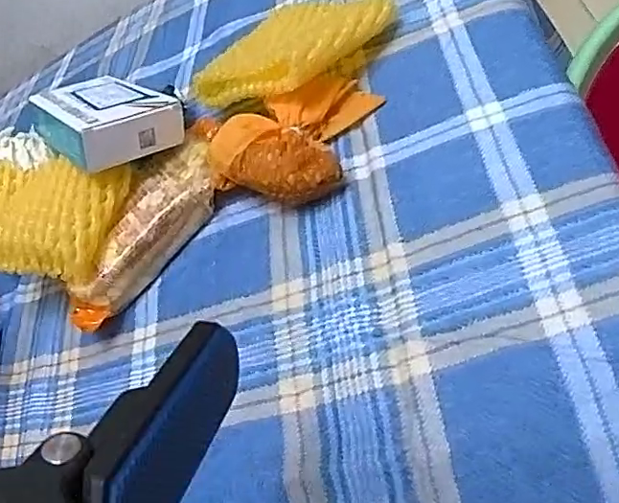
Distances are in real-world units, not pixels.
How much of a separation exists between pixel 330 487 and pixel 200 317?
0.280 feet

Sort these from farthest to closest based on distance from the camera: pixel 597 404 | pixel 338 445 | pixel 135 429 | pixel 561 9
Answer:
pixel 561 9
pixel 338 445
pixel 597 404
pixel 135 429

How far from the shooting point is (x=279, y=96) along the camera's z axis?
23.9 cm

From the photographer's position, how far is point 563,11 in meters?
1.034

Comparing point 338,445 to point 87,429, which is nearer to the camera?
point 338,445

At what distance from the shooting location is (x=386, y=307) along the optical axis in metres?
0.184

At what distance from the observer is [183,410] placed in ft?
0.324

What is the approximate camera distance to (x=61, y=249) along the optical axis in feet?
0.728

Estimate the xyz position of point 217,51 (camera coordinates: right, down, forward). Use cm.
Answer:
(-5.8, -11.4, 33.0)

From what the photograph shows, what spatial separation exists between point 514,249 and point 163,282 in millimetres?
142

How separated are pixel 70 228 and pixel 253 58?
0.112m

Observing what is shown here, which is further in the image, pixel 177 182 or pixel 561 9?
pixel 561 9

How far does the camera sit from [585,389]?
0.138m

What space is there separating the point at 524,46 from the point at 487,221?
0.085 meters

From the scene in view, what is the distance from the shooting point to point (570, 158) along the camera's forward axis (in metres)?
0.177

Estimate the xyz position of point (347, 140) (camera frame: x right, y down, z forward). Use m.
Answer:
(0.015, -0.044, 0.233)

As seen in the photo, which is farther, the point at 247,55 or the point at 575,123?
the point at 247,55

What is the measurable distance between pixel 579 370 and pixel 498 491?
39mm

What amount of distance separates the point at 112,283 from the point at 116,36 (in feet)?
0.910

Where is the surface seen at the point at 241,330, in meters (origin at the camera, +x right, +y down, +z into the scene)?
(-0.024, 0.028, 0.207)

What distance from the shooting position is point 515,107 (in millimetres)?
199

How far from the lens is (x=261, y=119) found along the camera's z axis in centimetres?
23.4

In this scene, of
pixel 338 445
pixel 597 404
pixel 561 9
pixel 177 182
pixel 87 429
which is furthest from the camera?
pixel 561 9
